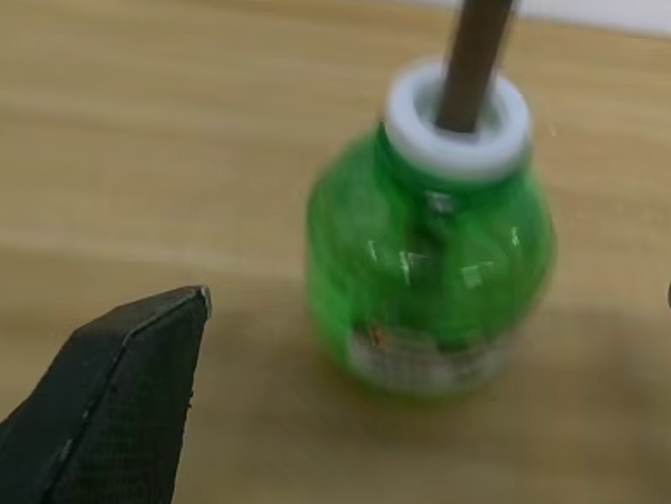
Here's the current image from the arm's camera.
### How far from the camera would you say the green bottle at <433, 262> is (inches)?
Approx. 3.9 inches.

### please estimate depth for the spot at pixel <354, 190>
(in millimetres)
Approx. 104 millimetres.

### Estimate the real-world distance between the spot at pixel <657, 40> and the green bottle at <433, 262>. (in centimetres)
Approx. 13.5 centimetres.

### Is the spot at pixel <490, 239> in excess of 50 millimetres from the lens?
Yes.

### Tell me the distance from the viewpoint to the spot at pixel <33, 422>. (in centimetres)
Approx. 6.7 centimetres.

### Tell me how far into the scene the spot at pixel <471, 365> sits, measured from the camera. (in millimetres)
Approx. 112 millimetres.

